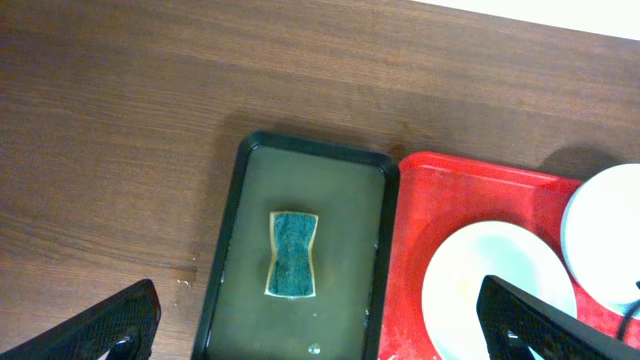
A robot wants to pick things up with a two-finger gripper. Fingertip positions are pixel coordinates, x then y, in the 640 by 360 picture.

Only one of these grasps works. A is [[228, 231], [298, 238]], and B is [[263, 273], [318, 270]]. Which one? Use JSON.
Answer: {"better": "B", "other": "finger_hits_object"}

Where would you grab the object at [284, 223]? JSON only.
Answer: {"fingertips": [[262, 252], [319, 253]]}

